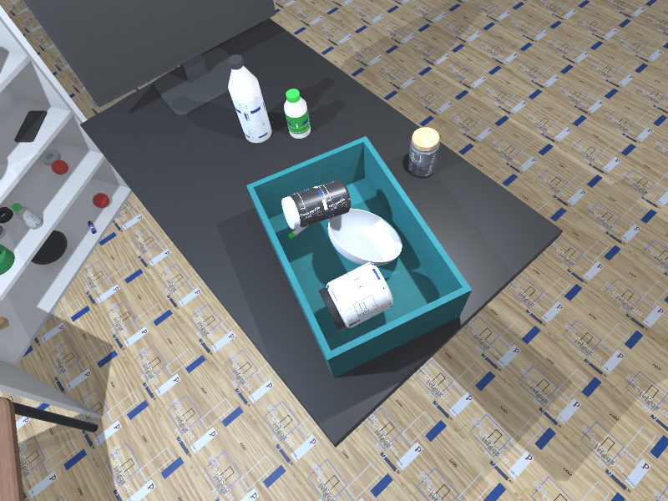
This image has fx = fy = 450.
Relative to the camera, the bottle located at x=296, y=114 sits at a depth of 101.6 cm.
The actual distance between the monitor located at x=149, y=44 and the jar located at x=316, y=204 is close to 60.7 cm.
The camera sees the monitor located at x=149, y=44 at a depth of 104.9 cm.
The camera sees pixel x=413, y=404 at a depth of 155.0 cm.
